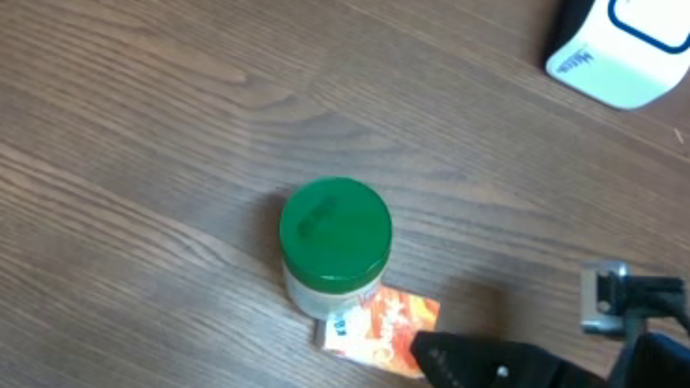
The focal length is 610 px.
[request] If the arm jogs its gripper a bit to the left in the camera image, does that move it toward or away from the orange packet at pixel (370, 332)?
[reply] Away from.
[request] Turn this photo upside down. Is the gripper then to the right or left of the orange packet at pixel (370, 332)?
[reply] Right.
